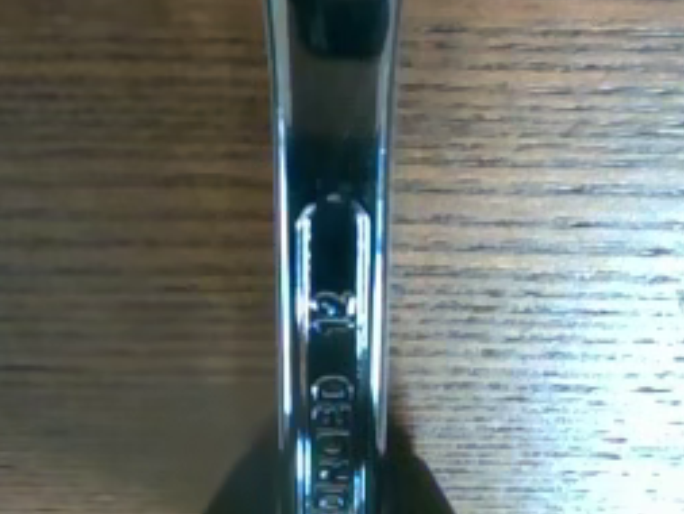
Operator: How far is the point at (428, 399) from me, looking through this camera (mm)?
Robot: 95 mm.
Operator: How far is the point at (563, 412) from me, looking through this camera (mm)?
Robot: 96 mm.
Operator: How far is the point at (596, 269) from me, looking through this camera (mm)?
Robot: 88 mm.
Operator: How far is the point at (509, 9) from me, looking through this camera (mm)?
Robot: 76 mm.
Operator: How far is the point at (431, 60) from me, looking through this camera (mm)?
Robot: 78 mm.
